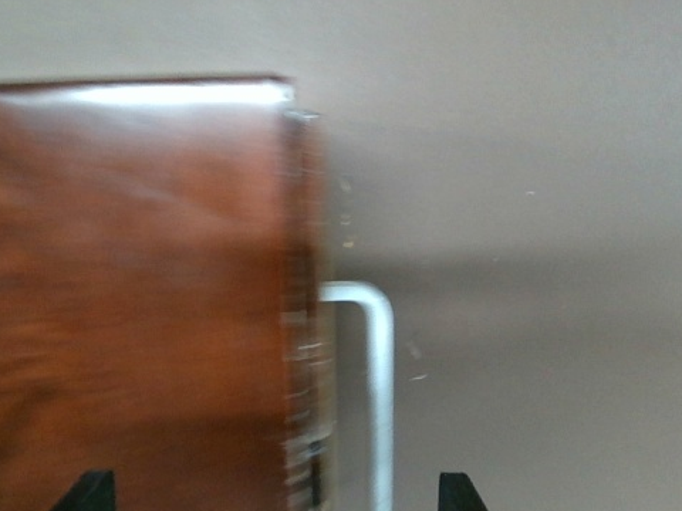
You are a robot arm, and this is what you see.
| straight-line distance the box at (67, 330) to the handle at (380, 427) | 30.0 centimeters |
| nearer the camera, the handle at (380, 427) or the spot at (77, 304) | the spot at (77, 304) |
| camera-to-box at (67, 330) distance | 20.8 centimeters |
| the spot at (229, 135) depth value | 20.1 centimeters |
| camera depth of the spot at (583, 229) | 43.2 centimeters |
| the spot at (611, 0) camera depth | 40.6 centimeters |
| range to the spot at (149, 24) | 38.4 centimeters |
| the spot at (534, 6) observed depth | 40.2 centimeters |
